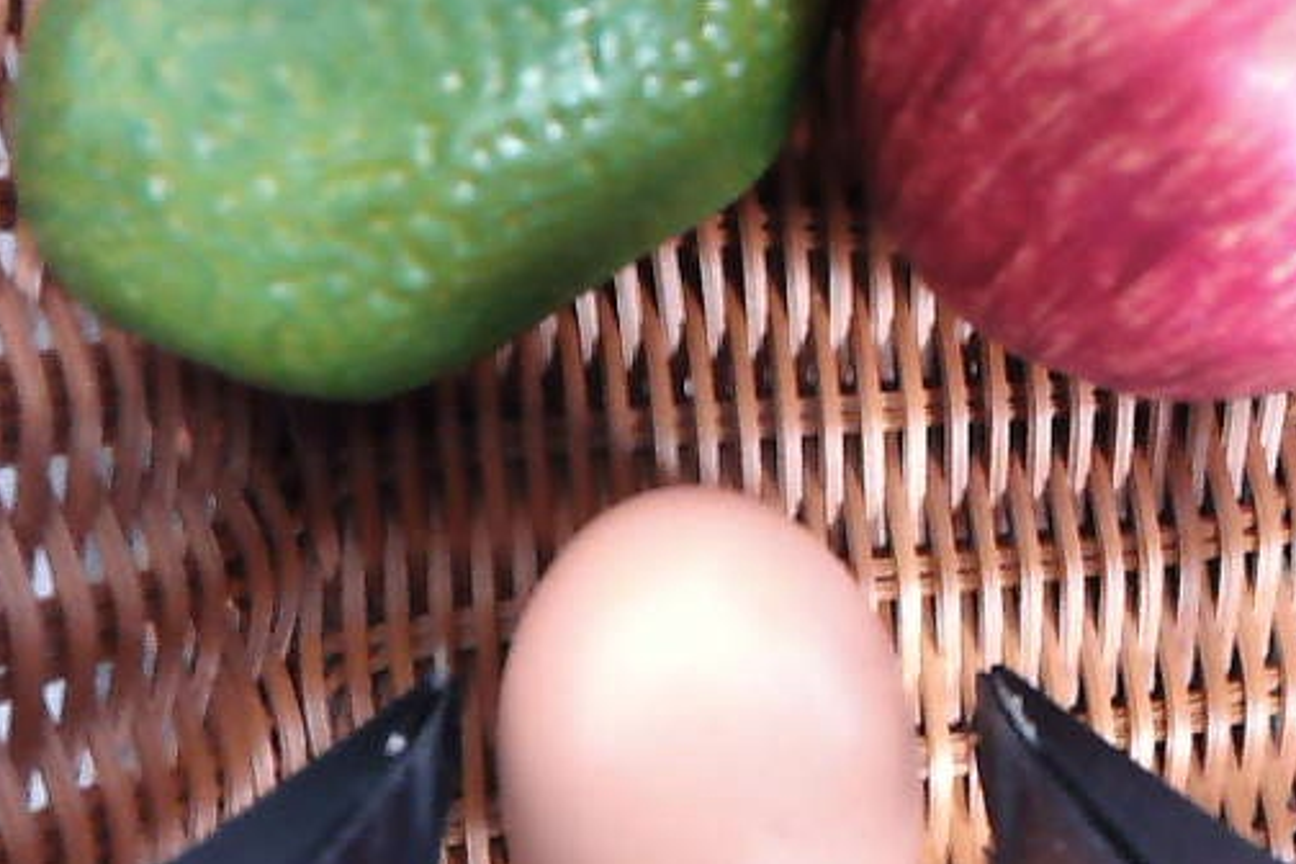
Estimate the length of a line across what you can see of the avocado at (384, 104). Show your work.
Actual span ≈ 6.7 cm
Edges: (11, 104), (793, 104)
Apparent span = 793 − 11 = 782 px
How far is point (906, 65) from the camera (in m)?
0.098
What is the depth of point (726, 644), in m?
0.109
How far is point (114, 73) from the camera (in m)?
0.090
